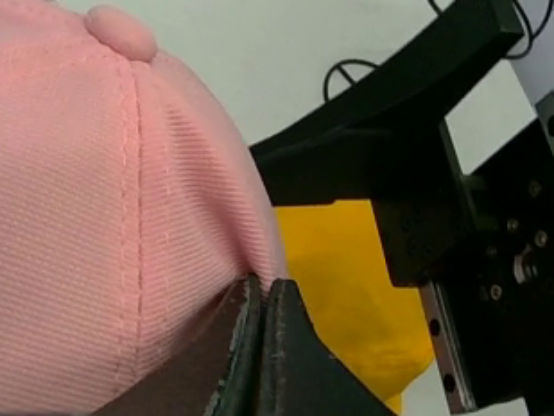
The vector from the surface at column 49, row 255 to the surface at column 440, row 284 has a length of 6 inches.
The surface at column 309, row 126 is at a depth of 9 inches.
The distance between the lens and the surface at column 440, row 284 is 10 inches.
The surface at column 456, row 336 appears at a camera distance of 9 inches.
